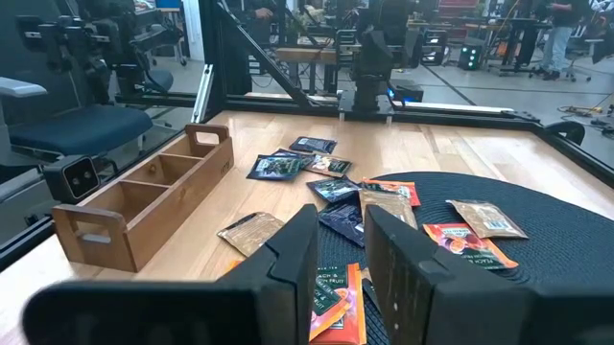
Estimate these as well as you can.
1. Is the sachets @ (384, 195) less than 41 centimeters away from the gripper tips or not?
[A] Yes [B] No
[A]
